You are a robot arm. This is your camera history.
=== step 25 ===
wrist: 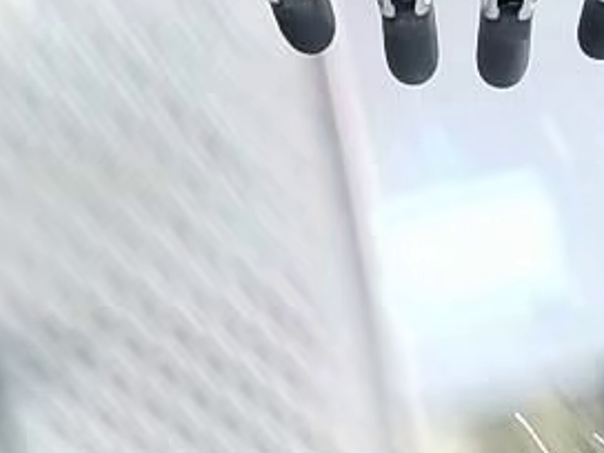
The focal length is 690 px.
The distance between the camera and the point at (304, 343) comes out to 29.9 centimetres.
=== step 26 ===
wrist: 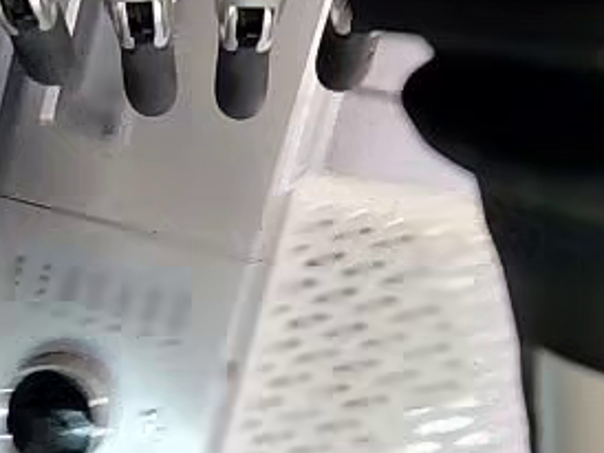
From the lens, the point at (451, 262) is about 31.0 centimetres away.
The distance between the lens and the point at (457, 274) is 30.9 centimetres.
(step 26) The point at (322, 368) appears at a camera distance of 31.9 centimetres.
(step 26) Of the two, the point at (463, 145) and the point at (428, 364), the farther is the point at (428, 364).
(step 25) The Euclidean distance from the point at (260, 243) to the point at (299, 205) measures 2.1 centimetres.
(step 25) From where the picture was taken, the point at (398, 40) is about 17.1 centimetres away.
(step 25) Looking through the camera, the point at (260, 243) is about 28.2 centimetres away.
